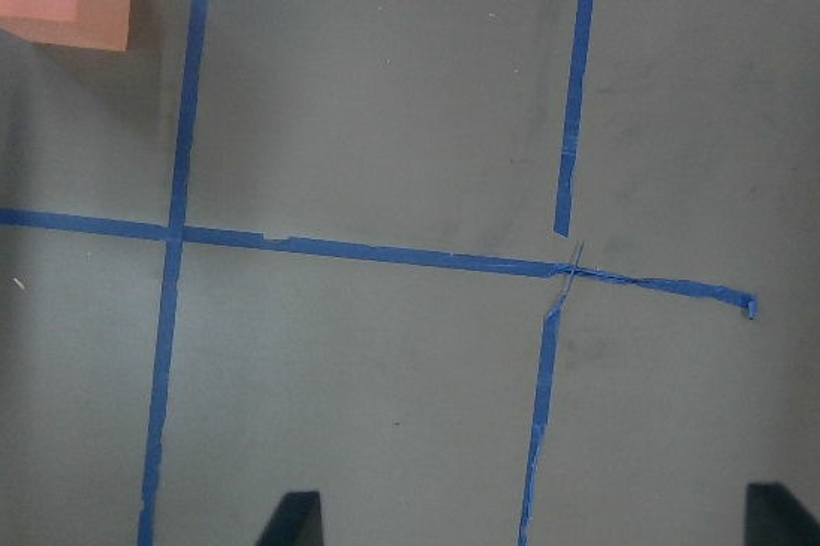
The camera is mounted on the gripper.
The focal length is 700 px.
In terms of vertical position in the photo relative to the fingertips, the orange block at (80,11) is further up.
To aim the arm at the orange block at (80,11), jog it 0.231 metres left and 0.167 metres up.
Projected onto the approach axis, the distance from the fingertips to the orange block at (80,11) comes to 0.234 metres.
